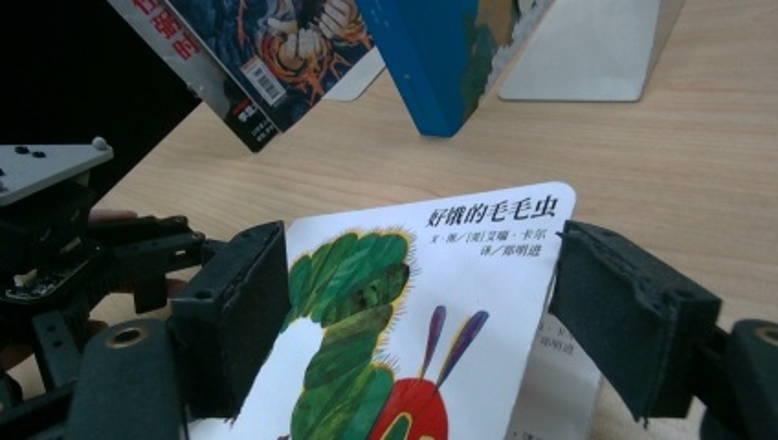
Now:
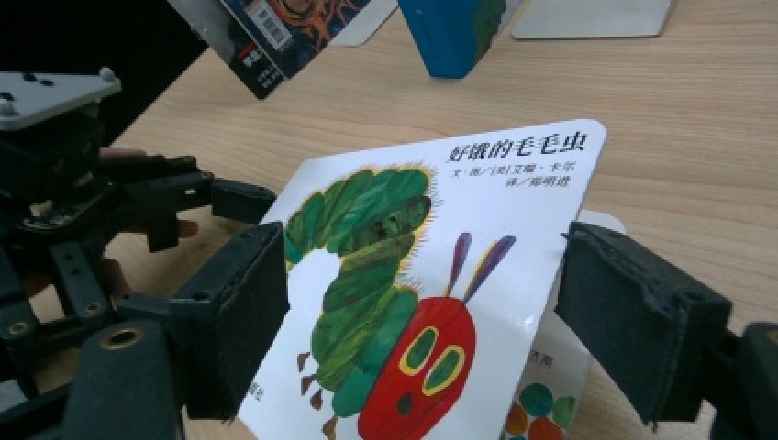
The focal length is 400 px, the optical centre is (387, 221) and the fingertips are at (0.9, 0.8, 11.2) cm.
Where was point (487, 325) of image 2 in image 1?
[459, 414]
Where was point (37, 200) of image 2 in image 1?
[21, 271]
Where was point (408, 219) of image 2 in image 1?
[388, 288]
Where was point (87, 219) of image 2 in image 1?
[71, 285]
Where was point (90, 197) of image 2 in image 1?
[77, 263]
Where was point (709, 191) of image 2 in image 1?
[696, 261]
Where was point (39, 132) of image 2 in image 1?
[26, 203]
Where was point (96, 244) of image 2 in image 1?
[80, 312]
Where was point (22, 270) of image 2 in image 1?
[2, 341]
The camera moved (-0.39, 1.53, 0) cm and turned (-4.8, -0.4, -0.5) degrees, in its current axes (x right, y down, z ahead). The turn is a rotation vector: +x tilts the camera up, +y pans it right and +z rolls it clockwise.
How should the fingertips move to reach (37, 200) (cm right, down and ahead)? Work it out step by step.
Same point in image 1: (21, 271)
Lens distortion: small
Corrected for the turn = (21, 271) rotated by (4.8, 0.4, 0.5) degrees = (28, 234)
Parallax in y = 234 - 200 = 34 px
Pixels from centre = 234 - 221 = 13 px
Depth = (focal length * move down - pixels from centre * move ahead) / parallax = (400 * 1.53 - 13 * 0) / 34 = (612 - 0) / 34 = 612 / 34 = 18.0 cm
Right of the camera: about -15.9 cm
Down from the camera: about -0.9 cm
From the fingertips = (right, down, depth) - fingertips = (-15.9, -0.9, 18.0) - (0.9, 0.8, 11.2) = (-16.8, -1.7, 6.8) cm
Between the fingers? no
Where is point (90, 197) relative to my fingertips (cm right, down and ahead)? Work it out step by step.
Same point in image 1: (77, 263)
Lens distortion: small
Corrected for the turn = (77, 263) rotated by (4.8, 0.4, 0.5) degrees = (83, 227)
Parallax in y = 227 - 197 = 30 px
Pixels from centre = 227 - 221 = 6 px
Depth = (focal length * move down - pixels from centre * move ahead) / parallax = (400 * 1.53 - 6 * 0) / 30 = (612 - 0) / 30 = 612 / 30 = 20.4 cm
Right of the camera: about -15.3 cm
Down from the camera: about -1.2 cm
From the fingertips = (right, down, depth) - fingertips = (-15.3, -1.2, 20.4) - (0.9, 0.8, 11.2) = (-16.2, -2.0, 9.2) cm
Between the fingers? no
